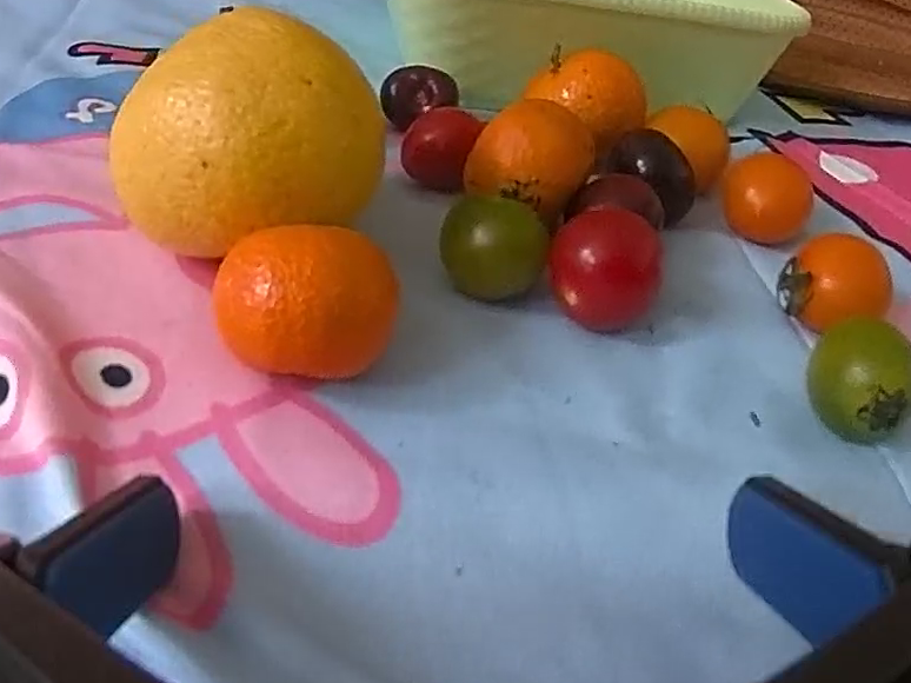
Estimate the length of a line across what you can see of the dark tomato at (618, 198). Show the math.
True size ≈ 2.4 cm
Edge pixels: (576, 193), (662, 204)
Size in pixels = sqrt((662 - 576)^2 + (204 - 193)^2) = 87 px
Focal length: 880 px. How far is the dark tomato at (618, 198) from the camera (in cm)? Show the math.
Distance = focal length * true size / size in pixels = 880 * 2.4 / 87 = 24.3 cm
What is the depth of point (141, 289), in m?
0.203
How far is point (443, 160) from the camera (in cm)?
25.7
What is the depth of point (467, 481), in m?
0.171
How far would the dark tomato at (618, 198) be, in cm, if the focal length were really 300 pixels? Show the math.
Distance = focal length * true size / size in pixels = 300 * 2.4 / 87 = 8.3 cm
